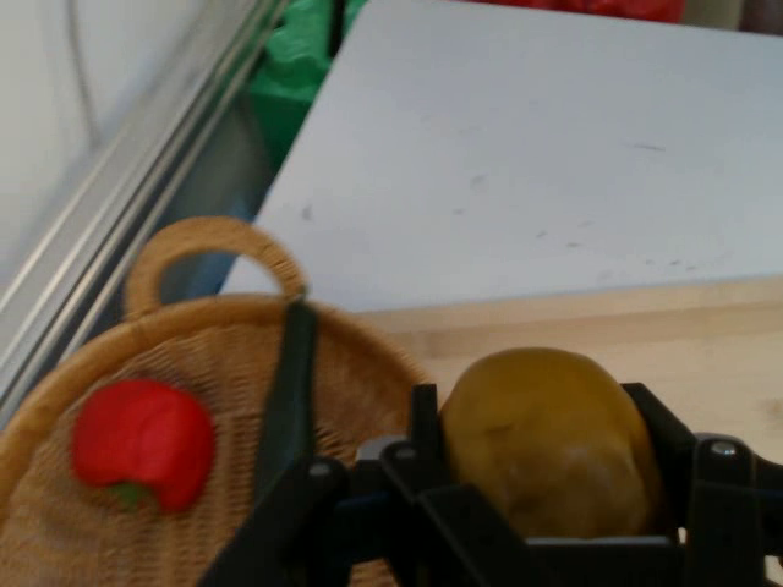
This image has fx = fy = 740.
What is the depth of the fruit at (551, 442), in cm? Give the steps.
True size ≈ 4.1 cm
Endpoints: (446, 448), (648, 437)
Apparent size = √((648 − 446)² + (448 − 437)²) = 202 px
Depth = focal length × true size ÷ apparent size = 740 × 4.1 ÷ 202 = 15.0 cm
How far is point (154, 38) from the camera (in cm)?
74.7
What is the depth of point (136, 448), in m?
0.40
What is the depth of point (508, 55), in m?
0.70
